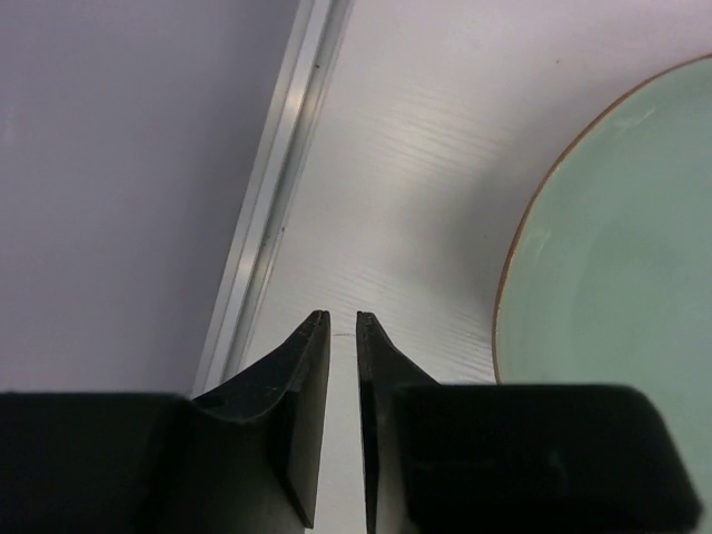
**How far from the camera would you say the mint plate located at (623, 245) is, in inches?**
8.0 in.

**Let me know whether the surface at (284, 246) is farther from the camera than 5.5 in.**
yep

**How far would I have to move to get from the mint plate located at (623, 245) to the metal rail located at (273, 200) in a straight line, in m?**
It comes to 0.182 m.

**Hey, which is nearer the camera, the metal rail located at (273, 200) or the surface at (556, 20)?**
The surface at (556, 20) is closer to the camera.

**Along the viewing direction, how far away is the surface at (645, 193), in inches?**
Somewhere near 7.6 in.

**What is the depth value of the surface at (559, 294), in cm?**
21.6 cm, roughly.

